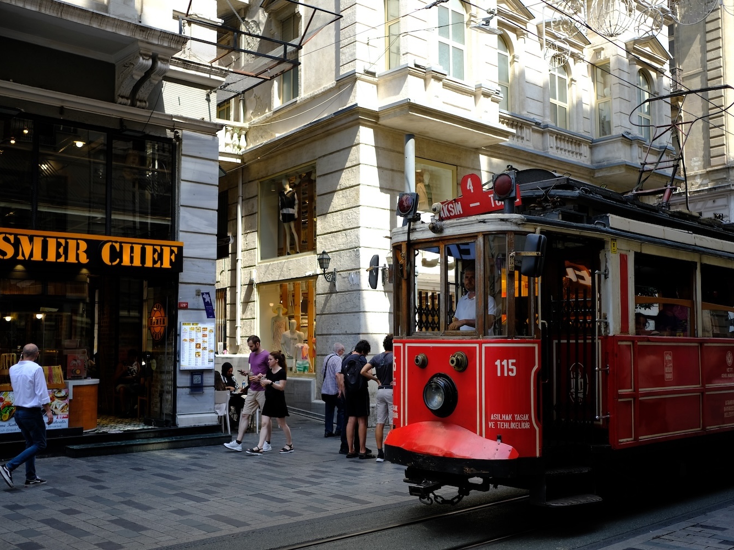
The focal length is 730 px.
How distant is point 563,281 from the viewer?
7.83m

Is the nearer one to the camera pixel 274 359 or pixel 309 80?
pixel 274 359

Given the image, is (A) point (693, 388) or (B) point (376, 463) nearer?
(A) point (693, 388)

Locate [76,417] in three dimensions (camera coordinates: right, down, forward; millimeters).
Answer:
(-4778, 2349, 12168)

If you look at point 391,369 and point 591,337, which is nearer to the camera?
point 591,337

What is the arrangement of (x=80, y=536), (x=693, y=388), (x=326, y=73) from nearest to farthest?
(x=80, y=536)
(x=693, y=388)
(x=326, y=73)

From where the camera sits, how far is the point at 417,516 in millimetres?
7693

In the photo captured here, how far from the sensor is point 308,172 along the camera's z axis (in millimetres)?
18085

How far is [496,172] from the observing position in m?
18.3

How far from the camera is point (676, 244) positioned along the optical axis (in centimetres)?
840

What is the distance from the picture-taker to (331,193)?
17039 millimetres

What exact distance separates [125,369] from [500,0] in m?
12.8

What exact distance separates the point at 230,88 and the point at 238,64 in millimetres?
825

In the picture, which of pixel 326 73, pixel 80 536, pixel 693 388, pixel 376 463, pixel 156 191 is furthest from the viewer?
pixel 326 73

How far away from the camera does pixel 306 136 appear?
17.6 meters

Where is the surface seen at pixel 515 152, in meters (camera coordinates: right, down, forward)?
(3.80, -3.13, 18.67)

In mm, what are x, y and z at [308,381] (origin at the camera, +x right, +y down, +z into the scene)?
(-1388, 2527, 17333)

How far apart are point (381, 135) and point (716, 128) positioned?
60.1ft

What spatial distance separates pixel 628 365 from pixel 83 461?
26.8 feet

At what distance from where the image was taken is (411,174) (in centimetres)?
1639

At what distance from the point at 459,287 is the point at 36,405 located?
5.60 m

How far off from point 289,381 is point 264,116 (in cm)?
682

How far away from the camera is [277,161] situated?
1879cm
